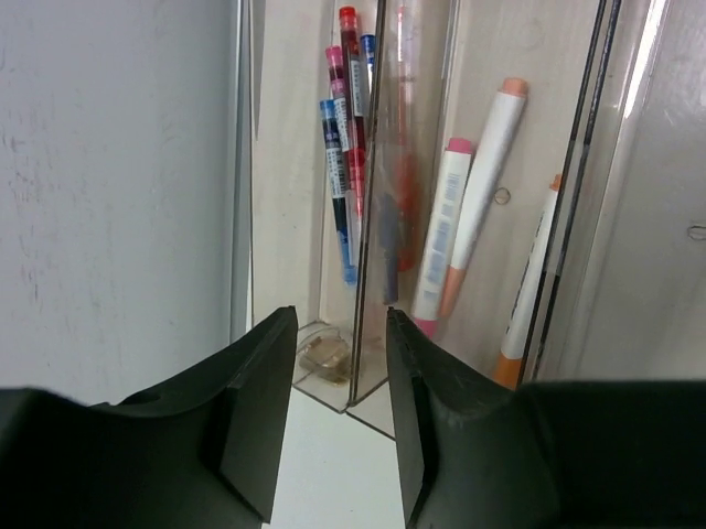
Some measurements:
Prompt: Okay, pixel (322,472) versus pixel (193,446): which one's closer to the camera?
Response: Pixel (193,446)

Prompt: How far does the camera sit from pixel (217,171)? A rough figure will do.
Response: 37 cm

Prompt: Distance of pixel (389,452) relative to pixel (193,446)? A rough figure will do.
Response: 27 cm

Prompt: Distance of pixel (449,351) from the lens? A rough figure will do.
Response: 25 cm

Prompt: What distance separates pixel (348,196) from the camera? A rough figure will do.
Response: 25 cm

